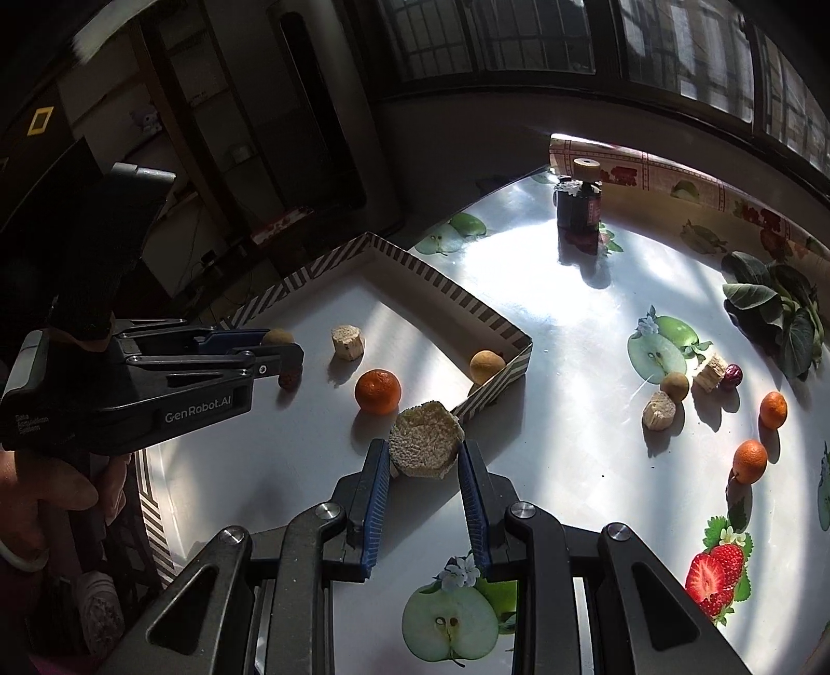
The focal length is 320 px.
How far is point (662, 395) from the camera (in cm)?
18.3
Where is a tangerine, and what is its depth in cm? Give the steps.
Location: (378, 388)
Edges: (355, 392), (401, 392)
Size in pixels = 401 - 355 = 46 px
Actual size ≈ 3.3 cm
Depth = focal length × actual size / size in pixels = 320 × 3.3 / 46 = 23.0 cm
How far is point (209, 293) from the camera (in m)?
1.376
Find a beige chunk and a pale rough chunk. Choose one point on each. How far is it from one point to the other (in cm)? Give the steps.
Beige chunk: pixel (425, 436), depth ≈ 12.2 cm
Pale rough chunk: pixel (347, 338), depth ≈ 26.1 cm
Gap across the image ≈ 8.0 cm
Depth gap = 26.1 - 12.2 = 13.9 cm
Straight-line distance = √(gap across the image² + depth gap²) = √(8.0² + 13.9²) = 16.0 cm
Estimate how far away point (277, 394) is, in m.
0.264
